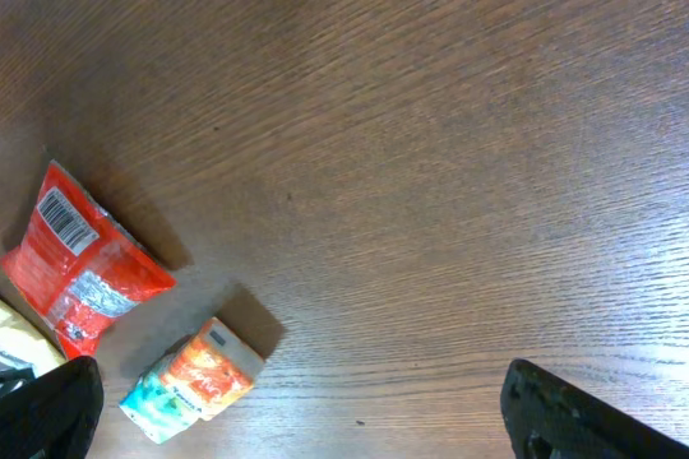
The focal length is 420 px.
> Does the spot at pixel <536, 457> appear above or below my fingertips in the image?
below
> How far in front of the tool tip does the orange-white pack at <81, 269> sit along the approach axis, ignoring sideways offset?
approx. 172 mm
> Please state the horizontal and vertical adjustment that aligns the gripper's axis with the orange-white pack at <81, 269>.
left 151 mm and down 72 mm
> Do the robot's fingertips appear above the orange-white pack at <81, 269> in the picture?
no
